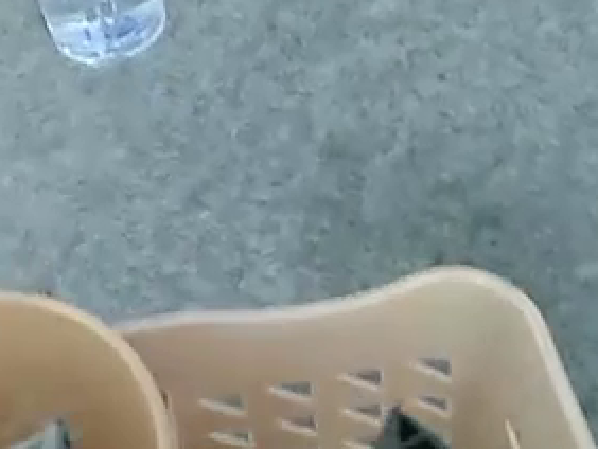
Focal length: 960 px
The depth of the point at (x=423, y=187) is four hundred fifteen millimetres.
The point at (x=374, y=261) lies at roughly three hundred ninety-two millimetres from the camera.
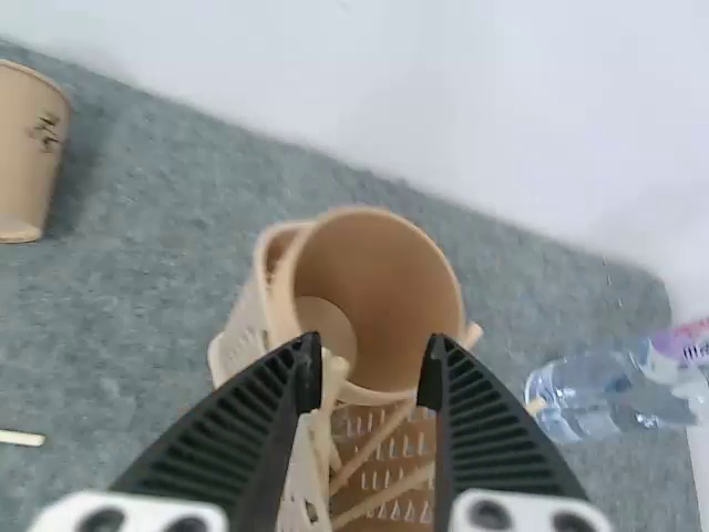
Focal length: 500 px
The depth of the held cup at (x=371, y=278) is two hundred thirty-eight millimetres.
The point at (x=153, y=249) lies at roughly three hundred thirty-nine millimetres from the camera.
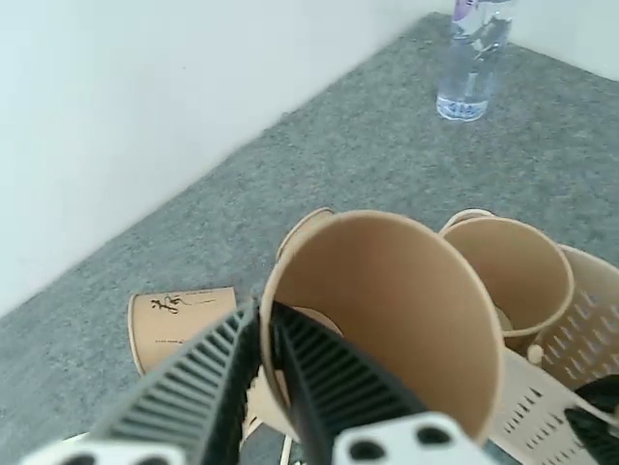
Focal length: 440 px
The depth of the point at (x=353, y=200) is four hundred eighty-nine millimetres.
The plain white wall at (x=145, y=116) lies at roughly four hundred forty-one millimetres from the camera.
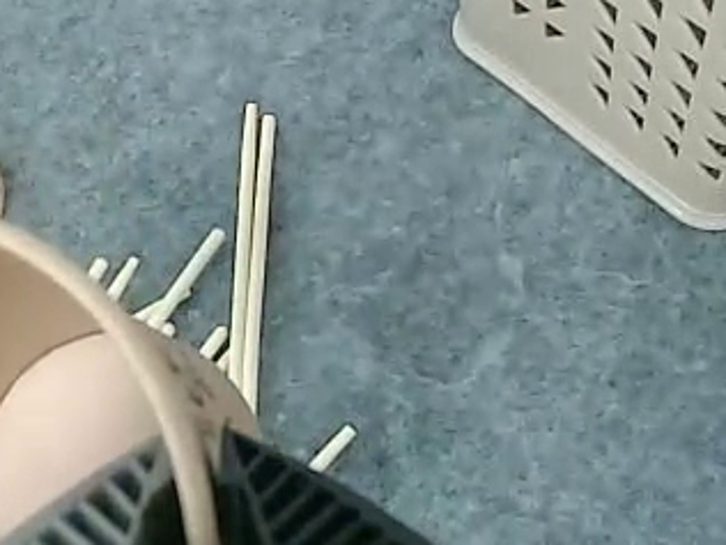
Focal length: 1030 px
The depth of the basket at (x=658, y=37) is three hundred fourteen millimetres.
The point at (x=79, y=516) lies at roughly one hundred six millimetres from the camera.
